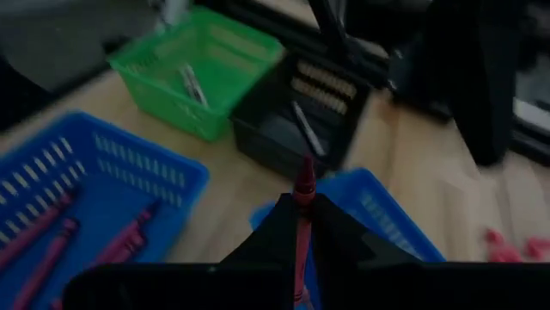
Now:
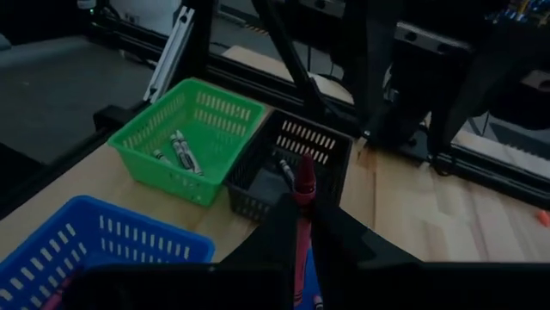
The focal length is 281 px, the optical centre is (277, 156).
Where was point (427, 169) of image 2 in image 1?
[455, 128]
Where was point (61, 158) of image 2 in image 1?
[67, 82]
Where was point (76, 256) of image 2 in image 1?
[73, 173]
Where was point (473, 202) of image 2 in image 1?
[502, 167]
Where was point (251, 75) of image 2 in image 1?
[272, 15]
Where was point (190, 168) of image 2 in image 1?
[196, 101]
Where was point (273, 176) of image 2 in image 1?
[286, 121]
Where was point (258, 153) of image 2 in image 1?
[270, 93]
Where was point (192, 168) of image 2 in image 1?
[198, 101]
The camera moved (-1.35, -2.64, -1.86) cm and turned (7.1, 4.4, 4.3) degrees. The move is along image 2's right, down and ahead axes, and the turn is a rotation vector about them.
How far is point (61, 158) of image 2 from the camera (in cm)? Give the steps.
In image 1: (67, 82)
Lens distortion: small
With the camera's turn undone = (67, 82) rotated by (-7.1, -4.4, -4.3) degrees = (32, 132)
Shift in x = 32 − 61 = -29 px
Pixels from centre = 32 − 277 = -245 px
Depth = (focal length × move right − pixels from centre × move ahead) ÷ shift = (281 × (-1.35) − (-245) × (-1.86)) ÷ (-29) = (-379.35 − 455.7) ÷ (-29) = -835.05 ÷ (-29) = 28.8 cm
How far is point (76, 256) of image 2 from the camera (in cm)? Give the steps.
In image 1: (73, 173)
Lens distortion: small
With the camera's turn undone = (73, 173) rotated by (-7.1, -4.4, -4.3) degrees = (37, 228)
Shift in x = 37 − 76 = -39 px
Pixels from centre = 37 − 277 = -240 px
Depth = (focal length × move right − pixels from centre × move ahead) ÷ shift = (281 × (-1.35) − (-240) × (-1.86)) ÷ (-39) = (-379.35 − 446.4) ÷ (-39) = -825.75 ÷ (-39) = 21.2 cm
